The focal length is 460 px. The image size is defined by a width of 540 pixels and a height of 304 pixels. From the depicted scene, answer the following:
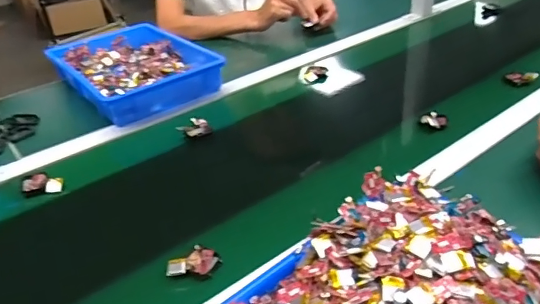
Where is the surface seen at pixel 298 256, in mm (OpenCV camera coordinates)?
(29, 108, 480)

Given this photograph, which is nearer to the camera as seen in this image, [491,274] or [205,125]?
[491,274]

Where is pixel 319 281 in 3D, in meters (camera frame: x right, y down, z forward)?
(0.045, 0.117, 0.420)

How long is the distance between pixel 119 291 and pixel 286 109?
97.2cm

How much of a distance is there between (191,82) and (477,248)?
1.886 feet

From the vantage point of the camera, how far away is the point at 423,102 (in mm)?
1330

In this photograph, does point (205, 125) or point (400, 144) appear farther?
point (400, 144)

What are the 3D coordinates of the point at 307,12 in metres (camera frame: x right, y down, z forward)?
(0.090, -0.337, 1.108)

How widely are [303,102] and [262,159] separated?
0.725 feet

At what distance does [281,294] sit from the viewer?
44.0cm

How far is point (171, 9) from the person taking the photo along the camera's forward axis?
117.2 centimetres

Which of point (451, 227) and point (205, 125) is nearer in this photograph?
point (451, 227)

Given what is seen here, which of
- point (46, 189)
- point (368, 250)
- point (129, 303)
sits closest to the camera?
point (368, 250)

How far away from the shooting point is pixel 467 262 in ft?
1.355

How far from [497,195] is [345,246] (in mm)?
383

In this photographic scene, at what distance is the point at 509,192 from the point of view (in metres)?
0.698

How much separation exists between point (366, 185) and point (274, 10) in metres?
0.630

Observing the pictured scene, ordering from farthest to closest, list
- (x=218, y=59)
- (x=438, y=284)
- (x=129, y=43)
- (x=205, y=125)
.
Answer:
1. (x=129, y=43)
2. (x=218, y=59)
3. (x=205, y=125)
4. (x=438, y=284)

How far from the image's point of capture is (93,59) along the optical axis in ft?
3.359

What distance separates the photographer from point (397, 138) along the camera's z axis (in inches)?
54.27

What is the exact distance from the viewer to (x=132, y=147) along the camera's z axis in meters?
0.750

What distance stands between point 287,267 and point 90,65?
0.730 m

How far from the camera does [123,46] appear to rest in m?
1.068
